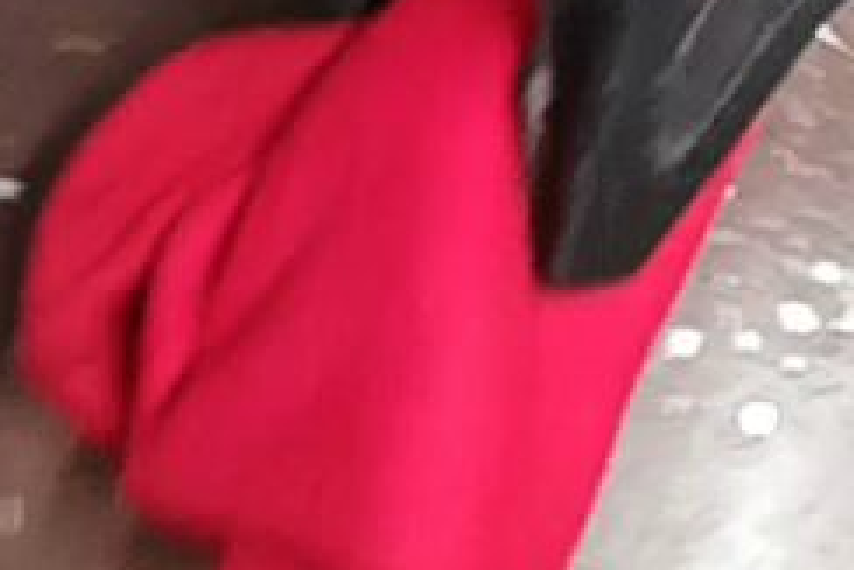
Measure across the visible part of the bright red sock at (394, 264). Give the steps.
Actual size ≈ 5.8 cm
Endpoints: (201, 42), (596, 496)
Apparent size = √((596 − 201)² + (496 − 42)²) = 602 px
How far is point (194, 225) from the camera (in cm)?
10.8
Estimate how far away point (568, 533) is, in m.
0.10
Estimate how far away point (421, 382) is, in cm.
9.1
